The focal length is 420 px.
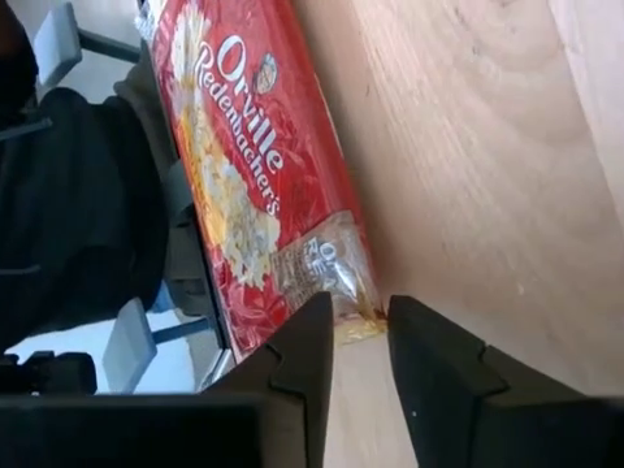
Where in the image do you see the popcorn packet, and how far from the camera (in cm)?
[246,169], 14.3 cm

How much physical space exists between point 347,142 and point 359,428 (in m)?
0.097

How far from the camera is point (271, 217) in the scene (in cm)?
13.7

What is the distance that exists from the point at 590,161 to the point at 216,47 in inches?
4.79

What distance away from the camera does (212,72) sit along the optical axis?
0.492 feet

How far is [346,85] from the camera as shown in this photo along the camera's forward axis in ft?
0.397

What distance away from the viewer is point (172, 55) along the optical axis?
17.5cm

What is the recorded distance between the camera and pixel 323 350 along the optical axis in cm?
7.6

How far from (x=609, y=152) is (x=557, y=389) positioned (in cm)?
4.4

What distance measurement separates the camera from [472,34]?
90 mm

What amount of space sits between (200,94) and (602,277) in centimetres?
14.1

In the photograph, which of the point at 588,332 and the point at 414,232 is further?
the point at 414,232

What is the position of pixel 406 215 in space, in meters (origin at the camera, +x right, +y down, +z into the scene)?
(0.025, -0.005, 0.112)

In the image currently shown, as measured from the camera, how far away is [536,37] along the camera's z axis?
0.262 ft

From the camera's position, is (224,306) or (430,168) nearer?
(430,168)

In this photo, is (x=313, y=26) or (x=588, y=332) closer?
(x=588, y=332)

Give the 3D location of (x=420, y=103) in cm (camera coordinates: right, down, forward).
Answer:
(2.7, -3.2, 10.3)

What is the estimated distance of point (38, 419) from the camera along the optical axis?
0.035 metres
